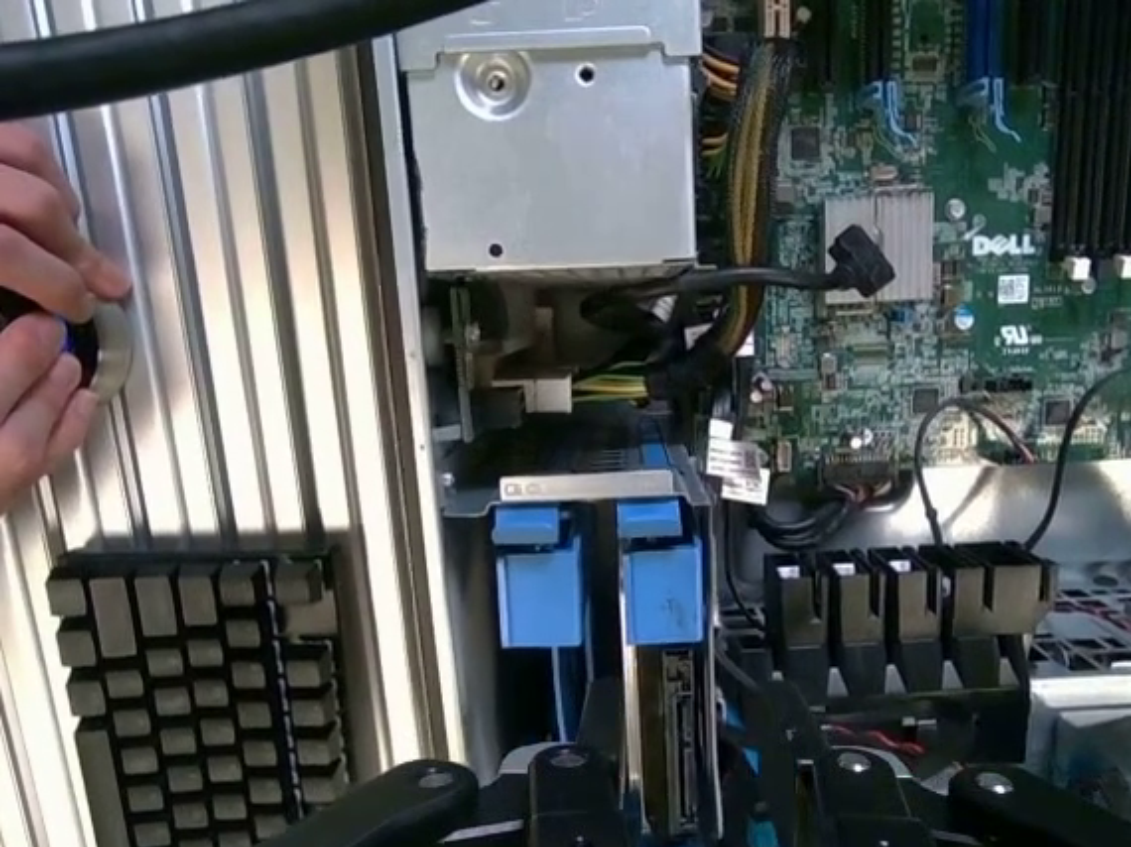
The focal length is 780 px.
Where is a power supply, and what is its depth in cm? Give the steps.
Position in the image: (554, 139)
Opposite edges: (411, 135), (693, 135)
Size in pixels = 693 − 411 = 282 px
True size ≈ 6.2 cm
Depth = focal length × true size ÷ size in pixels = 780 × 6.2 ÷ 282 = 17.1 cm
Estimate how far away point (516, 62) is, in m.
0.169
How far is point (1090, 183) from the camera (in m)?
0.312
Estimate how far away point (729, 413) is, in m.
0.283
